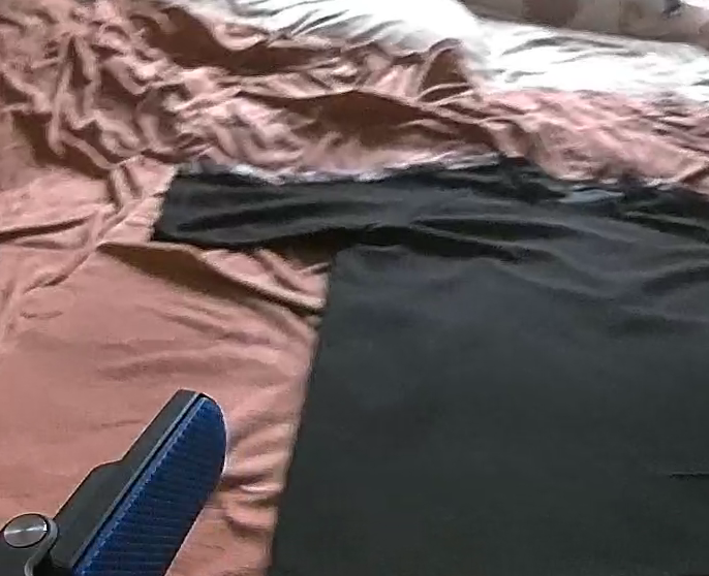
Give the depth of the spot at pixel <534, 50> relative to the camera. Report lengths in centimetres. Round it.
138 cm.

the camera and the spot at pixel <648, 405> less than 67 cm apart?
Yes.

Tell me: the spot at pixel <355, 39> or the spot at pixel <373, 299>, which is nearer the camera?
The spot at pixel <373, 299>.

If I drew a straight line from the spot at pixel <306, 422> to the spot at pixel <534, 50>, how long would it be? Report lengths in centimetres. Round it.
124 cm.

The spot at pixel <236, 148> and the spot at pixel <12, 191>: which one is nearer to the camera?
The spot at pixel <12, 191>.

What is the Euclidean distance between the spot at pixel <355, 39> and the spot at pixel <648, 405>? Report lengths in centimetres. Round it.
90 cm.

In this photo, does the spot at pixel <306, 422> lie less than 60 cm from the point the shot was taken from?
Yes.

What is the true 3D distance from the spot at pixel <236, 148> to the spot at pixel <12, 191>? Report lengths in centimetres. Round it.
30 cm.

